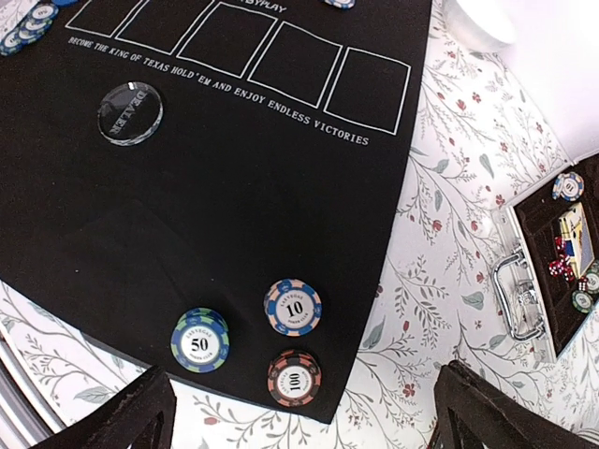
> From the wrist camera's point of view, how high or low is the button at pixel (129, 112) relative to the gripper's aim, in mm?
up by 72
> How far must the jaws travel forward to reach the level of the button at pixel (129, 112), in mm?
192
> What direction, left or right, puts the gripper in line with the button at pixel (129, 112)?
left
